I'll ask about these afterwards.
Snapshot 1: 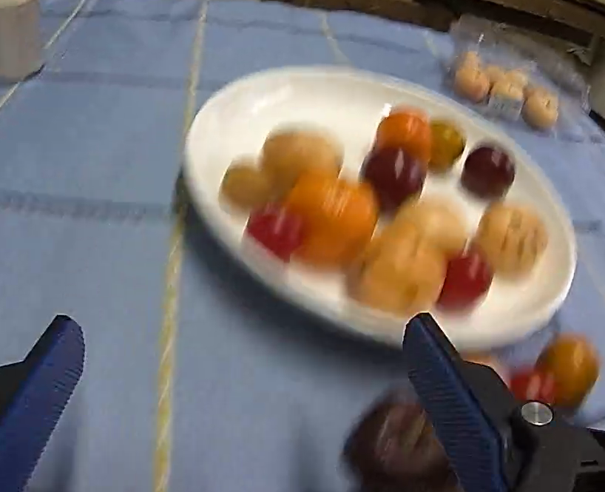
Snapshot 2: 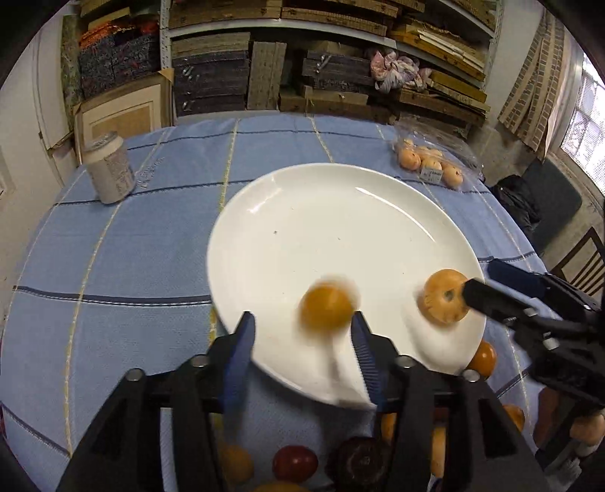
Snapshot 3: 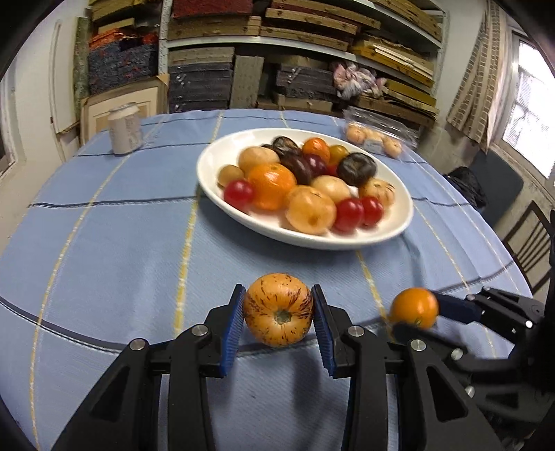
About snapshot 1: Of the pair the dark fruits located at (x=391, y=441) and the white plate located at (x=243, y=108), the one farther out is the white plate.
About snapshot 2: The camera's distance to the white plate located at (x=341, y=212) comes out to 0.253 m.
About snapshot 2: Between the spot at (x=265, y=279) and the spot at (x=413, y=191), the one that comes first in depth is the spot at (x=265, y=279).
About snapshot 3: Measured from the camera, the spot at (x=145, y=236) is 0.175 m away.
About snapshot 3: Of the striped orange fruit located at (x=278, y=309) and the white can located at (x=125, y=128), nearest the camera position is the striped orange fruit.
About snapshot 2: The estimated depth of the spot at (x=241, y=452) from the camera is 0.103 m.
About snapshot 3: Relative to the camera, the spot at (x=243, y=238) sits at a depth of 0.189 m.
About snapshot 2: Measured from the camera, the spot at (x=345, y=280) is 0.201 m away.
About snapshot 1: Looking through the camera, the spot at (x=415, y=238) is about 0.217 m away.
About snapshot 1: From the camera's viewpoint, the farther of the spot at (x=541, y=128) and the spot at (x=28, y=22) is the spot at (x=541, y=128).
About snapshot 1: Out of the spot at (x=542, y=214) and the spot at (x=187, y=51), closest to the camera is the spot at (x=542, y=214).
